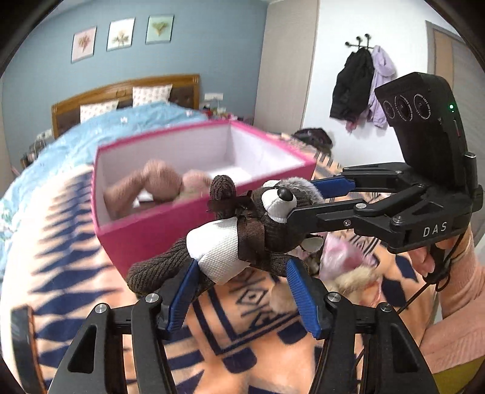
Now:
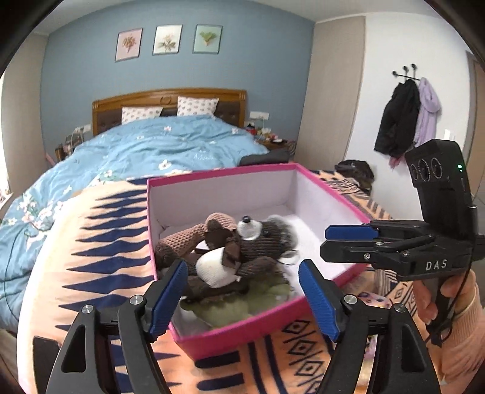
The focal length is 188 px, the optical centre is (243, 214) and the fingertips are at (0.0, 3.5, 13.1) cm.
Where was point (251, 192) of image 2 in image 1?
[190, 150]
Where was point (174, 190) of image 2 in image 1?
[120, 155]
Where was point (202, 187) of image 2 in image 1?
[145, 149]
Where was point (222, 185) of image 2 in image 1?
[162, 145]
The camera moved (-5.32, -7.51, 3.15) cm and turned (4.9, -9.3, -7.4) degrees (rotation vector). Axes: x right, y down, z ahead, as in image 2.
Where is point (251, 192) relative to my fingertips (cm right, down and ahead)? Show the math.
In image 1: (190, 150)
Lens distortion: too large to triangulate
Estimated depth ≈ 38.3 cm
Right of the camera ≈ 1.5 cm
Down from the camera ≈ -4.4 cm
From the fingertips = (right, down, depth) - fingertips = (1.5, -4.4, 38.3) - (0.0, 3.5, 13.1) = (1.5, -7.9, 25.2) cm
Between the fingers? no
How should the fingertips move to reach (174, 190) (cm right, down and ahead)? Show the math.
In image 1: (120, 155)
Lens distortion: too large to triangulate
Estimated depth ≈ 31.0 cm
Right of the camera ≈ -12.2 cm
Down from the camera ≈ -4.1 cm
From the fingertips = (right, down, depth) - fingertips = (-12.2, -4.1, 31.0) - (0.0, 3.5, 13.1) = (-12.2, -7.6, 17.9) cm
Between the fingers? no
